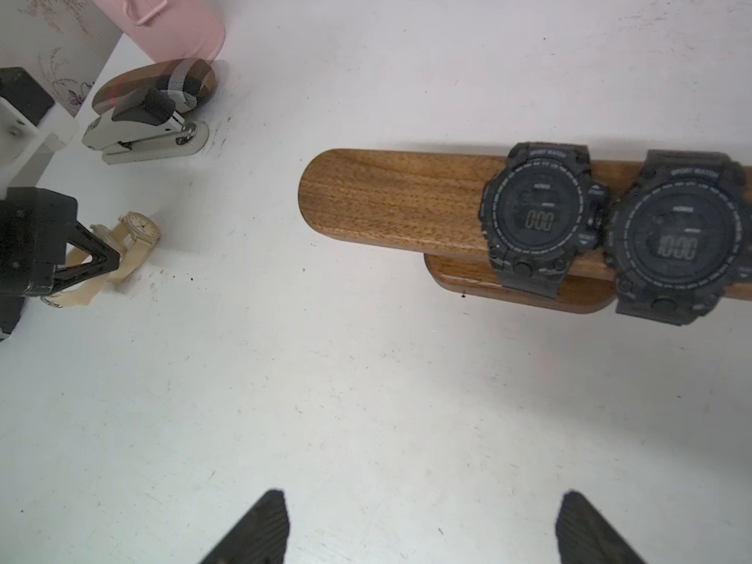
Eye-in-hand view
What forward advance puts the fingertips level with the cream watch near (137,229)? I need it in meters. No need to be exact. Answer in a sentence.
The forward offset of the cream watch near (137,229) from the gripper's fingertips along the approach axis is 0.29 m.
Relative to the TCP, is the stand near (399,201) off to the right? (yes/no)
No.
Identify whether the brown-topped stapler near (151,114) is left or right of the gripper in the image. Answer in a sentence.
Horizontally, the brown-topped stapler near (151,114) is offset from the gripper to the left.
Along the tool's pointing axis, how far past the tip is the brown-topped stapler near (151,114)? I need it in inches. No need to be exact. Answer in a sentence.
The approach depth from the fingertips to the brown-topped stapler near (151,114) is about 13 in.
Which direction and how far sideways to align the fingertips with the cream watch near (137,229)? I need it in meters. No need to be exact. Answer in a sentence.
Measured left/right from the fingertips, the cream watch near (137,229) sits 0.27 m to the left.
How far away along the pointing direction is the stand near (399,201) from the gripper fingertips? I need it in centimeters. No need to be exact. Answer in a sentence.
Projected onto the approach axis, the distance from the fingertips to the stand near (399,201) comes to 14 cm.
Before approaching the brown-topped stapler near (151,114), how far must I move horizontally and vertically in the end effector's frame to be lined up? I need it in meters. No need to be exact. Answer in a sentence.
The gripper should go 0.26 m to the left and 0.07 m up.
